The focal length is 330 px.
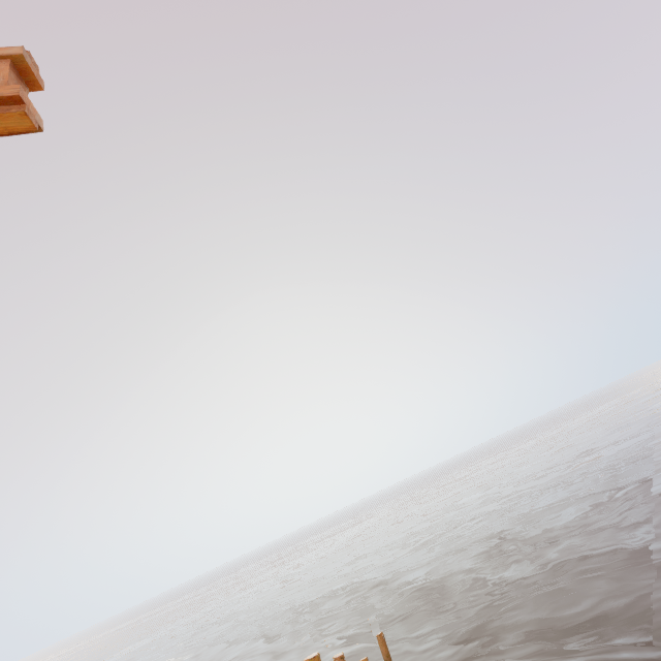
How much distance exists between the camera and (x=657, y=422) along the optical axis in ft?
100

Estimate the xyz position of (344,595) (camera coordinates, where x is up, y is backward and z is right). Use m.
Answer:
(-17.30, -21.58, 0.91)

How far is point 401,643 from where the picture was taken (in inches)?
461

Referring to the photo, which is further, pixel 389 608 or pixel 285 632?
pixel 285 632

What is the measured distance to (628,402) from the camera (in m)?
66.4

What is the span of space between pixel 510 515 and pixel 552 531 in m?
7.00

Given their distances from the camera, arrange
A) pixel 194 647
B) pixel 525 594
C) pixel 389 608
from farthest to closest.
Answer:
pixel 194 647 → pixel 389 608 → pixel 525 594

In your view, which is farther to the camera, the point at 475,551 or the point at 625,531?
the point at 475,551

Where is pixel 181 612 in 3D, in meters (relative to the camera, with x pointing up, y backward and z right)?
(-54.09, -63.28, -28.58)

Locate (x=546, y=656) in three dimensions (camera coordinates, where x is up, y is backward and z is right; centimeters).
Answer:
(-776, -787, 515)

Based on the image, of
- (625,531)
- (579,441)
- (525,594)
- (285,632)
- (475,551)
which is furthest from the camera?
(579,441)

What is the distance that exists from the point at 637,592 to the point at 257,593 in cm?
4519

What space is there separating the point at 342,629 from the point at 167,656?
2387 centimetres

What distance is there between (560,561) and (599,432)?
131ft

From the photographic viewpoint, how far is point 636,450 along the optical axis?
23656mm

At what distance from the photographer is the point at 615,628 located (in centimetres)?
774

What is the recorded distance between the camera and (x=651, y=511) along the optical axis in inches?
508

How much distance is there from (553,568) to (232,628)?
27.6 metres

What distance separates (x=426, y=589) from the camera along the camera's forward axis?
15.9m

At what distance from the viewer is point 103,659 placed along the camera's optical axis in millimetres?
47375

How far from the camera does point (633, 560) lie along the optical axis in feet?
33.3

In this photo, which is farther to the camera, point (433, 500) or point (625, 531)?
point (433, 500)

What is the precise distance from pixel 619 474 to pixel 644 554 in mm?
12413
